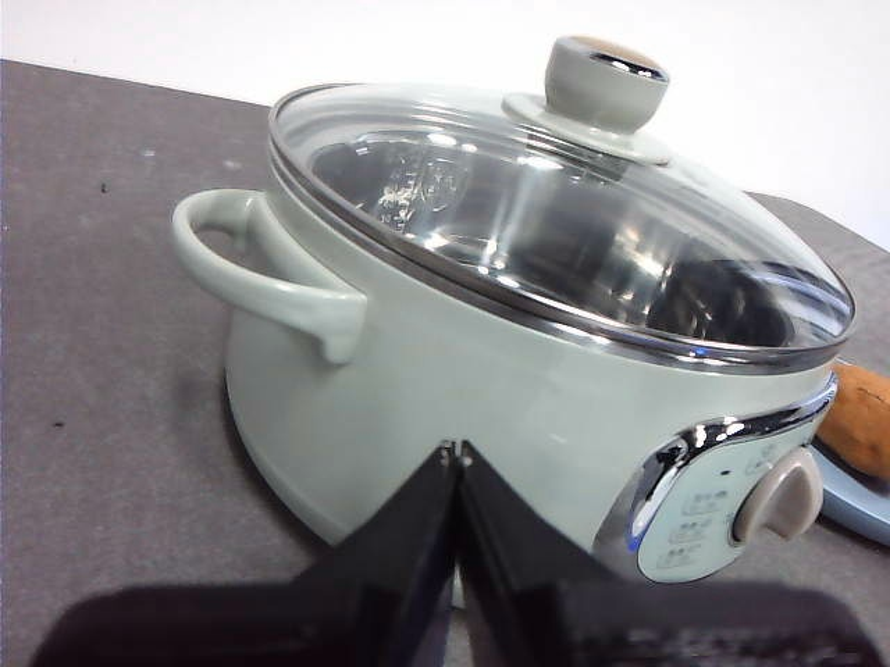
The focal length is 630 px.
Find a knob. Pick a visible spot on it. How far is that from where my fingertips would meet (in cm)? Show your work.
Where the fingertips would meet: at (455, 461), depth ≈ 13.3 cm
Knob: at (783, 503), depth ≈ 23.5 cm
Forward = object depth − fingertip depth = 23.5 − 13.3 = 10.2 cm
Right of the fingertips ≈ 12.1 cm
Down from the fingertips ≈ 3.6 cm
Straight-line distance = √(forward² + right² + down²) = √(10.2² + 12.1² + 3.6²) = 16.2 cm
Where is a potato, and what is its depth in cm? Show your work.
Location: (854, 430)
Edges: (853, 366), (853, 467)
Size in pixels = 467 − 366 = 101 px
Real size ≈ 6.5 cm
Depth = focal length × real size / size in pixels = 630 × 6.5 / 101 = 40.5 cm
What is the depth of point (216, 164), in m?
0.532
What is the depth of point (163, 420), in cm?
28.3
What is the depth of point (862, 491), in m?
0.388
